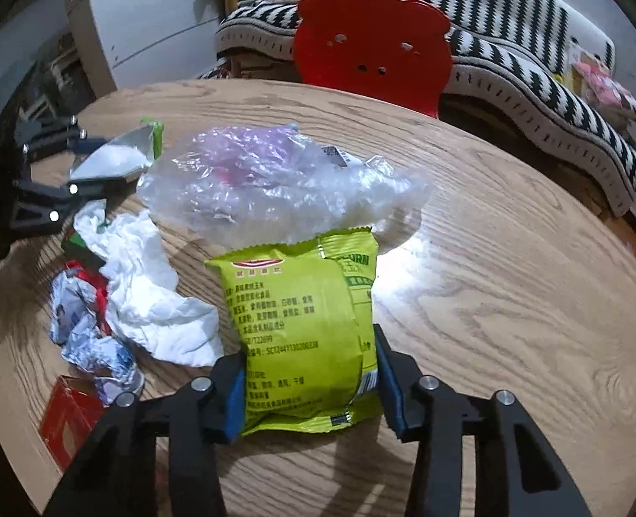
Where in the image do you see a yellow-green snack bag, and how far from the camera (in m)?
(301, 326), 0.087 m

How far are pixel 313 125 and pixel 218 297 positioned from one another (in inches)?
6.67

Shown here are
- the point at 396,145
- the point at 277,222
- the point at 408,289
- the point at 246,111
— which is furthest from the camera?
the point at 246,111

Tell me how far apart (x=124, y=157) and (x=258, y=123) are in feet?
0.416

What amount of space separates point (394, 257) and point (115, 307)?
155 mm

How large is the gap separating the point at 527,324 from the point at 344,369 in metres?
0.132

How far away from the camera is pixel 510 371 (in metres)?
0.114

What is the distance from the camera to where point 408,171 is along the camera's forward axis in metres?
0.189

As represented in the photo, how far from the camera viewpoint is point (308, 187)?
120 millimetres

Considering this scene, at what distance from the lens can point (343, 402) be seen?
0.297 feet

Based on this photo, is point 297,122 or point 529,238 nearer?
point 529,238

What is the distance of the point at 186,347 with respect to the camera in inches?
4.34

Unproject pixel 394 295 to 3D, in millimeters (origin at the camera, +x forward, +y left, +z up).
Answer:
(139, -41, -20)

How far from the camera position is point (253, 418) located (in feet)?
0.290

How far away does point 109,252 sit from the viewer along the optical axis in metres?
0.110

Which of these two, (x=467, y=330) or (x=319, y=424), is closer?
(x=319, y=424)

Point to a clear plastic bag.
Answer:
[271, 183]

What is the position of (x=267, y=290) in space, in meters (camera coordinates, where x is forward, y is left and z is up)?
(0.092, 0.018, -0.011)

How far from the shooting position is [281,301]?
90 mm
